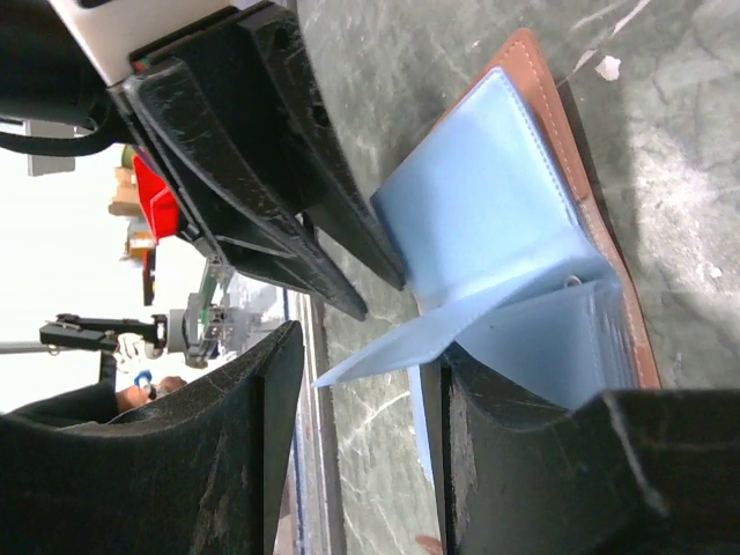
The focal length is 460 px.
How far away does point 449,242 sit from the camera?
6.72 inches

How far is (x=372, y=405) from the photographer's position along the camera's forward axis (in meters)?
0.265

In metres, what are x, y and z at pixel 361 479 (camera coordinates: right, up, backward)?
(-0.011, -0.124, -0.274)

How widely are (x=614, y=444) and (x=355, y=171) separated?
279 millimetres

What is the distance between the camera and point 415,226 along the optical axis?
7.51 inches

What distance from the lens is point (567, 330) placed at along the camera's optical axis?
0.129 meters

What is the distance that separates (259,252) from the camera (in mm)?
215

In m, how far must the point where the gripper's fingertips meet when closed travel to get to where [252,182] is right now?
0.069

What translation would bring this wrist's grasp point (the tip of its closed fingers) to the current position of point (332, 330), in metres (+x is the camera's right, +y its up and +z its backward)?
(-0.030, -0.023, -0.179)

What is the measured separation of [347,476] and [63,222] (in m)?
3.126

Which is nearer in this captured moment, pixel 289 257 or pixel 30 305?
pixel 289 257

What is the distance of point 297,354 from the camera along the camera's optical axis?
147 millimetres

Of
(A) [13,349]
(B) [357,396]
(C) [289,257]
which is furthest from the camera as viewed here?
(A) [13,349]

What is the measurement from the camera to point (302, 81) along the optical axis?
0.601 feet

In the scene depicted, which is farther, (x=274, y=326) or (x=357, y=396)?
(x=274, y=326)

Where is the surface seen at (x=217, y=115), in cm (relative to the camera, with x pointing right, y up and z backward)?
(-6.3, 6.2, -17.7)

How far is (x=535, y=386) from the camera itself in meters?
0.138

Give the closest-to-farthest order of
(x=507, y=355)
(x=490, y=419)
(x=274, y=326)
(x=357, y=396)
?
(x=490, y=419) < (x=507, y=355) < (x=357, y=396) < (x=274, y=326)

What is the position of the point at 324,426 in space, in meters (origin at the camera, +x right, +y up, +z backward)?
(-0.042, -0.116, -0.347)

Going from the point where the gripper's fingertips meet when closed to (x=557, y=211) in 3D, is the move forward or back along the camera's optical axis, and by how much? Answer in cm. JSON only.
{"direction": "back", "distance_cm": 2.1}

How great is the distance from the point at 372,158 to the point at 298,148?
9.3 centimetres

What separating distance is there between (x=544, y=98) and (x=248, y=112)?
0.382 feet

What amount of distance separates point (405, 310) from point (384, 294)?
0.025 meters

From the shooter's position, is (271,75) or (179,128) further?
(271,75)

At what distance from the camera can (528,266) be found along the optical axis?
139 mm

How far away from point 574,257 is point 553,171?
2.5 cm

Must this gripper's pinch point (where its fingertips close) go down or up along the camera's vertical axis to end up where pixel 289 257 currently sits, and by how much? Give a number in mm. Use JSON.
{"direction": "up", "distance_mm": 24}
